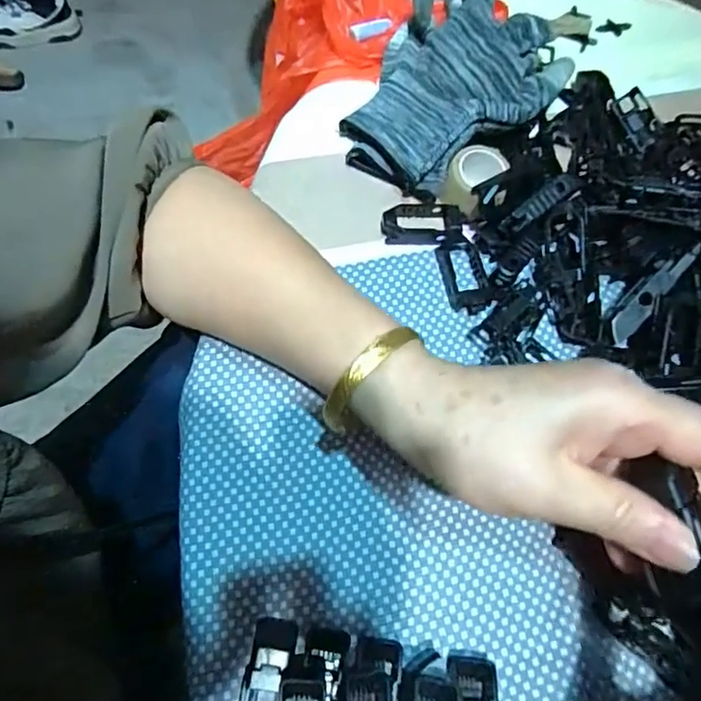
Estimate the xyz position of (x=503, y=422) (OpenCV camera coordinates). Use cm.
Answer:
(5.0, 2.5, 18.0)

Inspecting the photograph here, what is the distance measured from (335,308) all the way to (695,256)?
0.665ft

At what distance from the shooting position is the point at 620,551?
212mm

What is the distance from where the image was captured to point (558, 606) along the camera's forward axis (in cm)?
25.3

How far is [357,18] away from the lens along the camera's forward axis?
1.373 feet

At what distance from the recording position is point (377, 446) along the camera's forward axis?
0.279 m

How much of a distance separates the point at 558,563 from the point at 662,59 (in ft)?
1.278

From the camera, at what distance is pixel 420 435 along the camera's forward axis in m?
0.192

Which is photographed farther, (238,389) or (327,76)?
(327,76)

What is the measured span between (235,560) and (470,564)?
11.1 centimetres

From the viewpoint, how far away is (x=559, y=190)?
0.318m

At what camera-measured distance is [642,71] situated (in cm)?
43.3

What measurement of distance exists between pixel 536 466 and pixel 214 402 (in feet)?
0.550

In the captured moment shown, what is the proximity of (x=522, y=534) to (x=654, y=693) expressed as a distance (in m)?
0.086

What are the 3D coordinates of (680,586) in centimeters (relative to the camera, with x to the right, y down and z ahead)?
(15.2, 11.0, 25.4)

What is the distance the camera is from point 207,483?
26.3 centimetres

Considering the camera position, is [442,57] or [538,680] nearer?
[538,680]

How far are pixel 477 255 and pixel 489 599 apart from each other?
19.2 cm

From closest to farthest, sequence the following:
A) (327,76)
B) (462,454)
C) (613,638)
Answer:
(462,454)
(613,638)
(327,76)

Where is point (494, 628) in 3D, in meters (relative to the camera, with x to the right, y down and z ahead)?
(0.065, 0.129, 0.246)

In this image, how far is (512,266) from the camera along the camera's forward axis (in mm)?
312

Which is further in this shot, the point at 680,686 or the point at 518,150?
the point at 518,150

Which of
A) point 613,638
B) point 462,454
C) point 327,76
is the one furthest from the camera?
point 327,76
